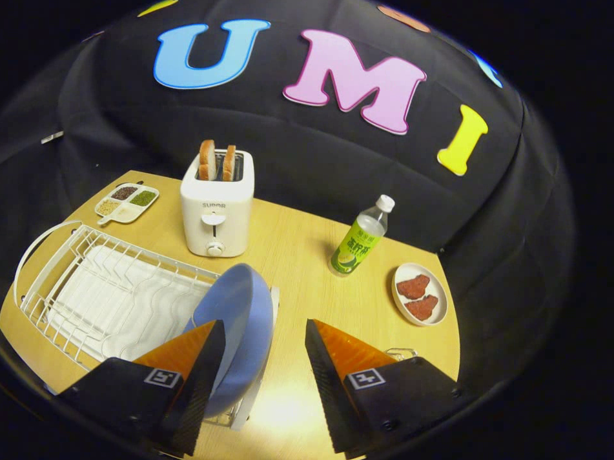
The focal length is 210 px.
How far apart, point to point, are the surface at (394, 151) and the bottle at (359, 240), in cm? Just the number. 35.3
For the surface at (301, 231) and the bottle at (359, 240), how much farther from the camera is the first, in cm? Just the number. 15.4
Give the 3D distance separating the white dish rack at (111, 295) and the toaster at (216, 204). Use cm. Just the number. 26.8
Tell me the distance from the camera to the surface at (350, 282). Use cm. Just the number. 44.9
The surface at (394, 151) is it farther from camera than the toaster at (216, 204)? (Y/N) Y
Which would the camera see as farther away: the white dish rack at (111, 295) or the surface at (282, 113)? surface at (282, 113)
